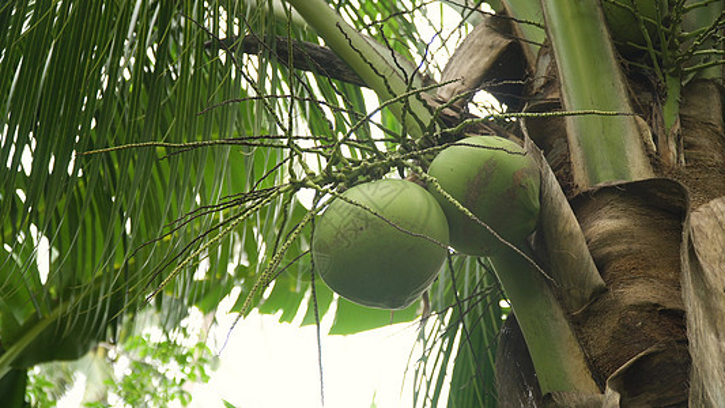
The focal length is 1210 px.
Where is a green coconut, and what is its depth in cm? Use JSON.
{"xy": [380, 244], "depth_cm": 175.9}
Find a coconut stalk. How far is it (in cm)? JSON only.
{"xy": [543, 327], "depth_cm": 183.3}
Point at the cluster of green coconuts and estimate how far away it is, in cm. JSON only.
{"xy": [426, 223], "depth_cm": 177.8}
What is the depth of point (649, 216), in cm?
184.1
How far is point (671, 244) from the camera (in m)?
1.817
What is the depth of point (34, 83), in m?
2.221
